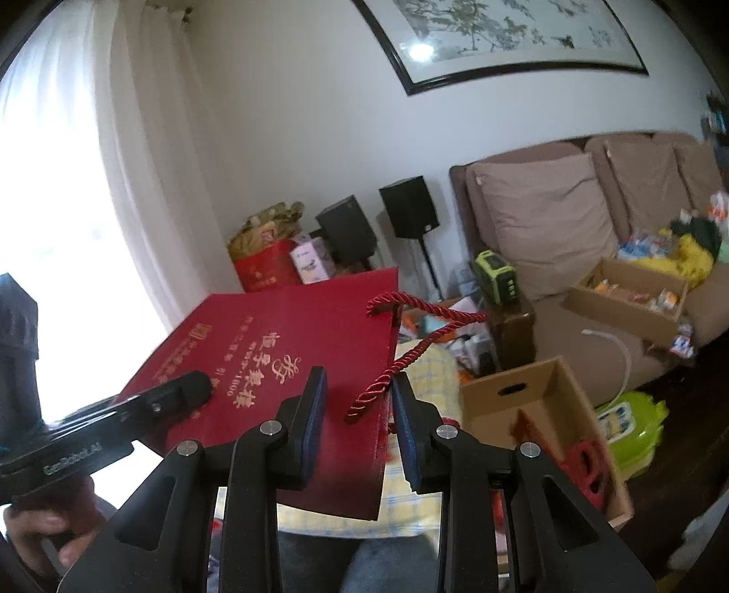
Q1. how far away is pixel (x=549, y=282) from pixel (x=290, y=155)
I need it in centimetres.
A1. About 120.6 centimetres, straight-line.

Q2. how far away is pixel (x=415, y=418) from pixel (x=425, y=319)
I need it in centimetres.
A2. About 87.0 centimetres, straight-line.

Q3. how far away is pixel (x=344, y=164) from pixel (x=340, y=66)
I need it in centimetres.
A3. About 50.4 centimetres, straight-line.

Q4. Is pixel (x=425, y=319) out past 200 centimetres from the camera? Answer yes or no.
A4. no

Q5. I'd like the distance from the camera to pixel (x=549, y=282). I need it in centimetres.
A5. Around 78.7 centimetres.

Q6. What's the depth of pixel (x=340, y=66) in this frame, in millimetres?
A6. 952 millimetres from the camera.

